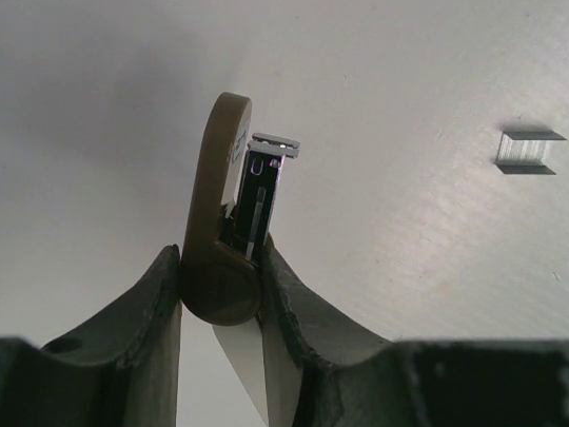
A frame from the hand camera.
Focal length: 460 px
Q1. From where the camera is, is the spot at <487, 187> the more distant one compared to the spot at <175, 11>?
[A] Yes [B] No
A1. A

Q2. Could you tell me how far apart the spot at <541, 191> and the spot at <487, 187> really are?
A2. 0.7 inches.

Q3. Find the depth of the spot at <419, 72>.
[A] 1.2 inches [B] 3.5 inches [C] 6.1 inches [D] 2.0 inches
A3. C

Q4. How much distance separates the camera from the spot at <169, 137>?
[A] 0.9 inches [B] 6.7 inches [C] 3.4 inches [D] 1.8 inches
A4. B

Q5. What's the camera's distance to the spot at <189, 130>?
[A] 4.0 inches [B] 6.6 inches
A5. B

Q6. Does the gap between the lens and the spot at <446, 119> exceed 3.1 inches?
[A] No [B] Yes
A6. B

Q7. From this vantage point, how far off is the spot at <541, 191>?
[A] 10.8 inches [B] 6.8 inches
A7. B

